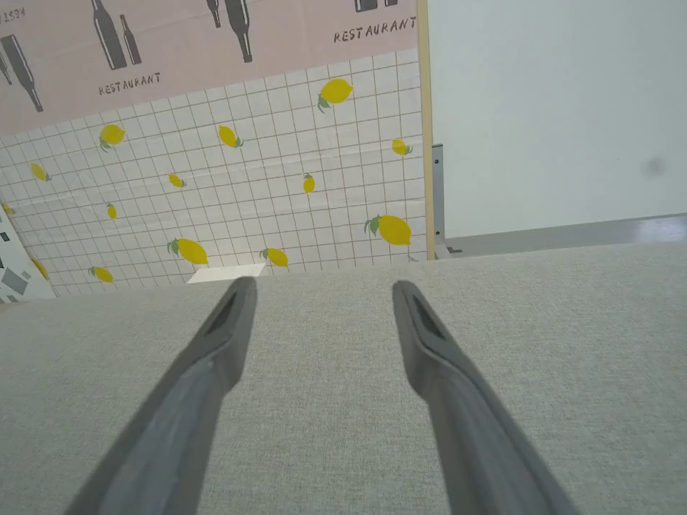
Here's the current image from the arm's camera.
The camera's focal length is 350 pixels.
Please verify whether the lens is less than 200 cm from the spot at pixel (39, 18). Return a boolean.
Answer: true
Tell me the distance from the camera to the spot at pixel (594, 137).
Answer: 98.5 cm
Estimate how far the spot at pixel (230, 119) lies from the spot at pixel (24, 124) in the physical scene.
Answer: 59.9 cm
How far from the camera would you say the spot at pixel (624, 47) is?
Answer: 88.7 cm
Please tell me whether the spot at pixel (230, 119) or the spot at pixel (94, 223) is farther from the camera.
Answer: the spot at pixel (94, 223)
